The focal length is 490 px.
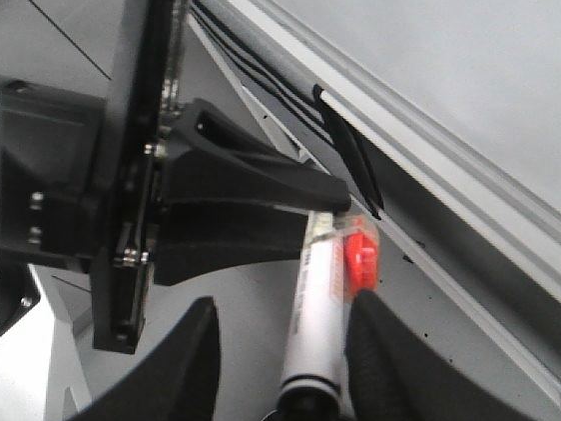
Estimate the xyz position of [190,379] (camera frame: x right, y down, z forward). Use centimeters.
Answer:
(-1.6, 2.9, 8.6)

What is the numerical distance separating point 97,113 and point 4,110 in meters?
0.027

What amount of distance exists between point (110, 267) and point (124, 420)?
0.116 m

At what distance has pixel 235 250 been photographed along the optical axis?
197 mm

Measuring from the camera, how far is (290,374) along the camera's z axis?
11.1cm

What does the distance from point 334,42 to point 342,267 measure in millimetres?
207

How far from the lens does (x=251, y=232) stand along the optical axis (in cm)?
19.7

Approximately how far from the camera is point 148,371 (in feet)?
0.269

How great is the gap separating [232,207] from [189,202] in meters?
0.017

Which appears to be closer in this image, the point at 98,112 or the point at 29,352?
the point at 98,112

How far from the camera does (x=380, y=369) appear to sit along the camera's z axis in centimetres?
9.0

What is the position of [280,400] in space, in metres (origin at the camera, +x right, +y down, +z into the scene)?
(0.000, 0.041, 0.109)

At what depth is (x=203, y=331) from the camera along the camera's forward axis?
3.76 inches

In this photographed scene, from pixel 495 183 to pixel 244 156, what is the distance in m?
0.149

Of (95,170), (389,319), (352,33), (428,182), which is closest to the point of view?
(389,319)

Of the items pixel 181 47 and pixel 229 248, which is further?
pixel 229 248

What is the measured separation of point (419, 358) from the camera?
83 millimetres

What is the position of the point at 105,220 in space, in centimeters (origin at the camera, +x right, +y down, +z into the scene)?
(-5.7, 0.3, 16.0)

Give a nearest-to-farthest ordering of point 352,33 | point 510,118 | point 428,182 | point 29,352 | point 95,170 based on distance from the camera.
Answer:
point 95,170
point 510,118
point 352,33
point 428,182
point 29,352

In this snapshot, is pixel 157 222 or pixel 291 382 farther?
pixel 157 222

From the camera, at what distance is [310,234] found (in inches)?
6.79

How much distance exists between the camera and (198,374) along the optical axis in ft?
0.299

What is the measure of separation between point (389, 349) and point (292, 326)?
1.76 inches
